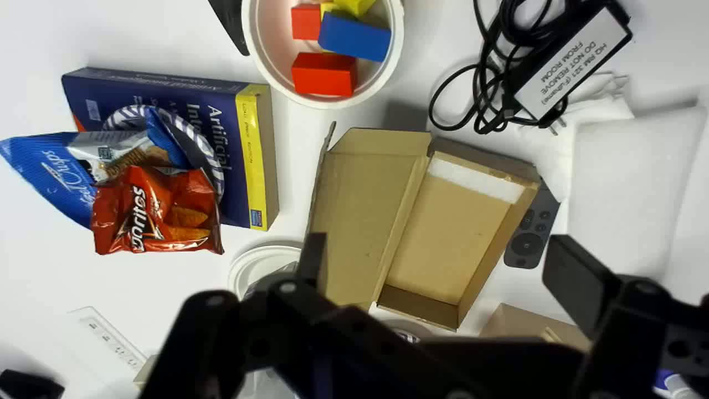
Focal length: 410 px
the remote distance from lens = 524 millimeters
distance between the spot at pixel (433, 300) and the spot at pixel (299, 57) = 394 millimeters
